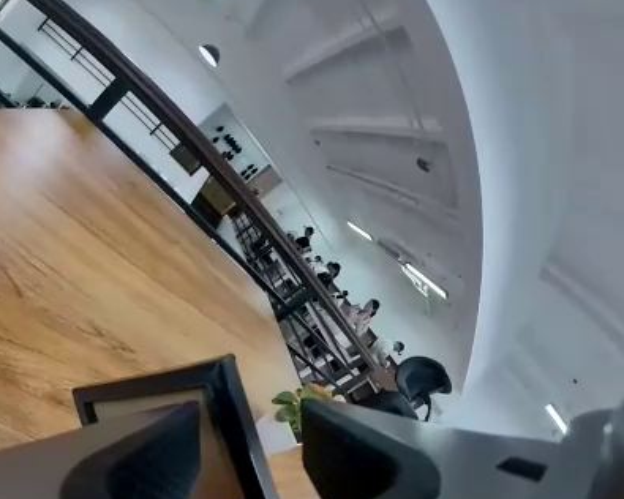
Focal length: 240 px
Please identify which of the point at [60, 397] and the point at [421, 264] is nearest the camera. the point at [60, 397]
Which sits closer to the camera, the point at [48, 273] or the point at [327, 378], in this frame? the point at [48, 273]
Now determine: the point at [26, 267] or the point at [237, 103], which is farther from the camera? the point at [237, 103]
